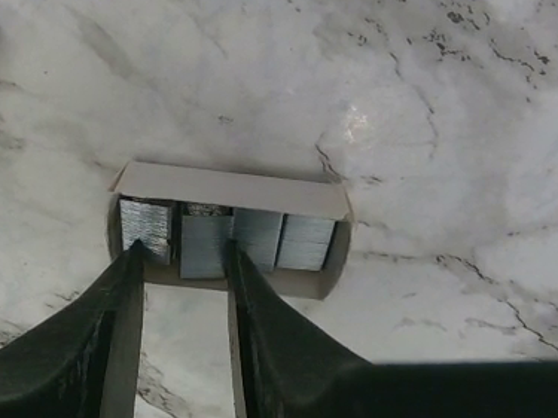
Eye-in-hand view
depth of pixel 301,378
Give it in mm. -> 72 millimetres
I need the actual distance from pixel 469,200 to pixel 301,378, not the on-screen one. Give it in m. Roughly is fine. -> 0.09 metres
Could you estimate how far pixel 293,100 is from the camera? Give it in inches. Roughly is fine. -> 5 inches
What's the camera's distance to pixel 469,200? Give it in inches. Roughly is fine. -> 6 inches
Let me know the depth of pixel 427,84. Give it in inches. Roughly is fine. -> 5 inches
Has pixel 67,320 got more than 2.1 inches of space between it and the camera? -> yes
